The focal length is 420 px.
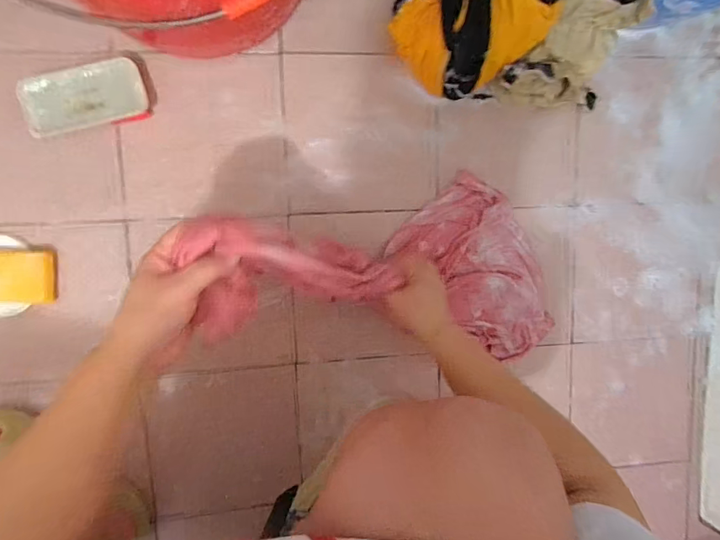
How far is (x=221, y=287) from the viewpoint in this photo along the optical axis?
35.3cm

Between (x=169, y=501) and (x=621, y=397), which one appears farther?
(x=621, y=397)

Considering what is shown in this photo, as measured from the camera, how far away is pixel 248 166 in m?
0.548

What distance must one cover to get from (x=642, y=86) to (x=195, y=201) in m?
0.624

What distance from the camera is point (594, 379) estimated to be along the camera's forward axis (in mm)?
634

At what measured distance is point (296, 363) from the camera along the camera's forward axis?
58.3 cm

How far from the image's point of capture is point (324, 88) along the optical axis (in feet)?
1.785

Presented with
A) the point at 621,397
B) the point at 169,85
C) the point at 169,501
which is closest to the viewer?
the point at 169,85

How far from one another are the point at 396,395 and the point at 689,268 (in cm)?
46.6

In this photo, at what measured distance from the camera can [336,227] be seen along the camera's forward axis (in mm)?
564

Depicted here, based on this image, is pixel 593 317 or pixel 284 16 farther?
pixel 593 317

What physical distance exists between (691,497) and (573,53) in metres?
0.701

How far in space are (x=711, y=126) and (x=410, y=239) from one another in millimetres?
442

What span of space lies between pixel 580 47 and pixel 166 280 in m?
0.527

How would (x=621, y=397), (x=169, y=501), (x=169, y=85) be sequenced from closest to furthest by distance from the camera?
(x=169, y=85)
(x=169, y=501)
(x=621, y=397)

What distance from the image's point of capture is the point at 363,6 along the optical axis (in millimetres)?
528

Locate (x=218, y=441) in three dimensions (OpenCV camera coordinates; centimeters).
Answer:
(-19.6, 23.9, 59.1)

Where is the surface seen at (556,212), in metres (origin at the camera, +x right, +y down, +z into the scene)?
(0.277, -0.082, 0.599)

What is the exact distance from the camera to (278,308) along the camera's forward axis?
1.864 feet

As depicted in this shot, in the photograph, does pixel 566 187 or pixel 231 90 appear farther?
pixel 566 187

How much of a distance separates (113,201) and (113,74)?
0.483ft

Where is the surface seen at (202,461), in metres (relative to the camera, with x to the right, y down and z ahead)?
(-0.218, 0.265, 0.587)

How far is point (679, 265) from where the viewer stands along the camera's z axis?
2.029ft
